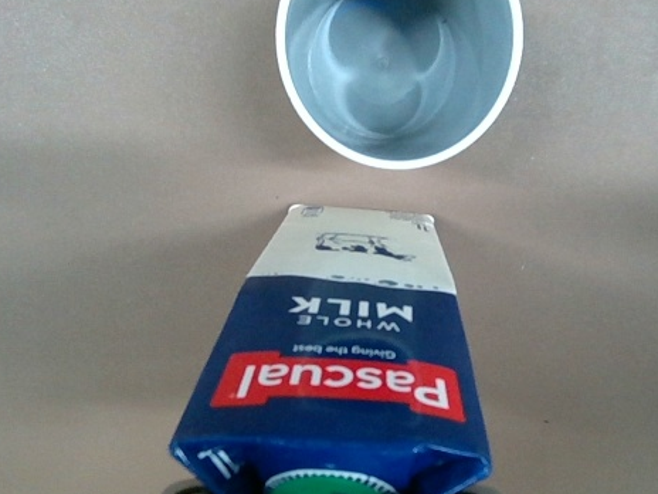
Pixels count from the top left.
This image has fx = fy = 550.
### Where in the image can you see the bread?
Not visible.

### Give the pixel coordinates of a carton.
<338, 369>

